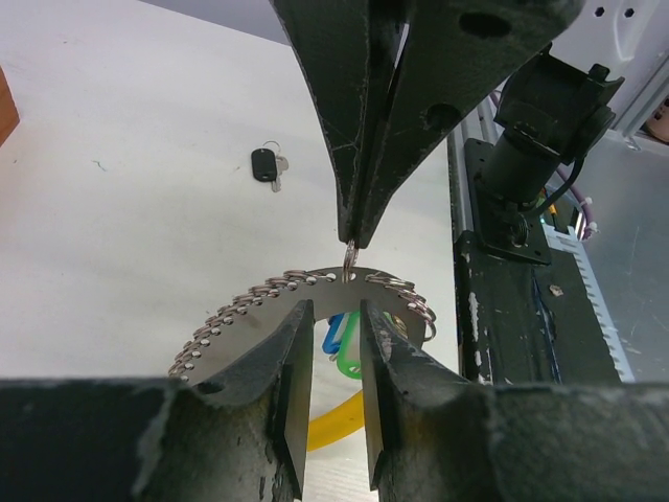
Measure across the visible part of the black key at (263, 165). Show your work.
Physical span ≈ 2.3 cm
Edge pixels: (252, 166), (276, 164)
Span in pixels = √((276 - 252)² + (166 - 164)²) = 24 px
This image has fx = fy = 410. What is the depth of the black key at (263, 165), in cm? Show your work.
Distance = focal length · physical span / span in pixels = 410 · 2.3 / 24 = 39.3 cm
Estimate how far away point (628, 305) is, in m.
0.360
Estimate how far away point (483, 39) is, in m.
0.063
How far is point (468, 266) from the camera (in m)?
0.347
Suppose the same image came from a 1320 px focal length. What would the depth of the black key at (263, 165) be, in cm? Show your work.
Distance = focal length · physical span / span in pixels = 1320 · 2.3 / 24 = 126.5 cm
